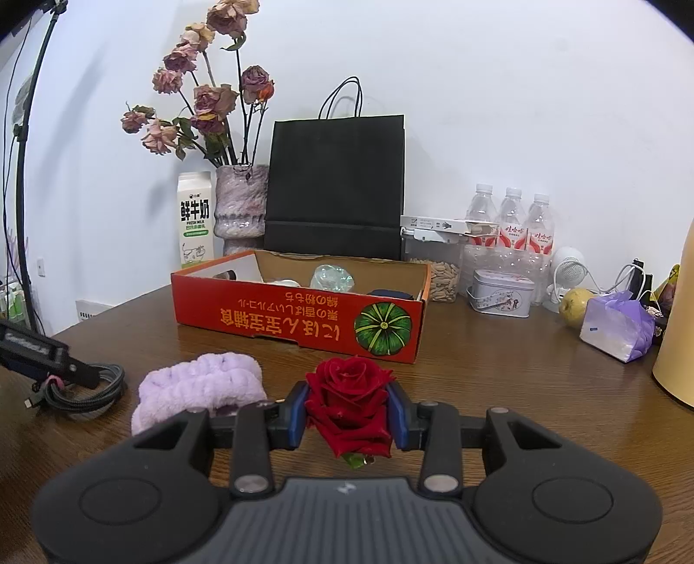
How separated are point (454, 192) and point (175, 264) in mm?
723

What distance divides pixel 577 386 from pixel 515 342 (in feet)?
0.408

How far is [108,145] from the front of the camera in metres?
0.725

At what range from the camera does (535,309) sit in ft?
1.778

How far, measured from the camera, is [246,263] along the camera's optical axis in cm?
55.7

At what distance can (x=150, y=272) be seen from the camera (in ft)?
2.688

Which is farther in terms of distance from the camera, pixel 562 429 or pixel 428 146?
pixel 428 146

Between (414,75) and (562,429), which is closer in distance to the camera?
(562,429)

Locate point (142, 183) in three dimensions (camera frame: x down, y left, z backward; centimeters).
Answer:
(-37.3, 59.7, -73.9)

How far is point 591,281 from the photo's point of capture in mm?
517

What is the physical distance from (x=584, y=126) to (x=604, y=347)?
0.480m

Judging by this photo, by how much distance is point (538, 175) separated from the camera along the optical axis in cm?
53.2

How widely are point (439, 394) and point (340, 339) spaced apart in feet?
0.395

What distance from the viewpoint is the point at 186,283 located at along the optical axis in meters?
0.376

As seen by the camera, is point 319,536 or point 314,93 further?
point 314,93

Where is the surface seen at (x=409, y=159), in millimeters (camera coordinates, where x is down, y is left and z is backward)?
(-309, -122, -591)

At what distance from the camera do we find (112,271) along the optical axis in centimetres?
86.0
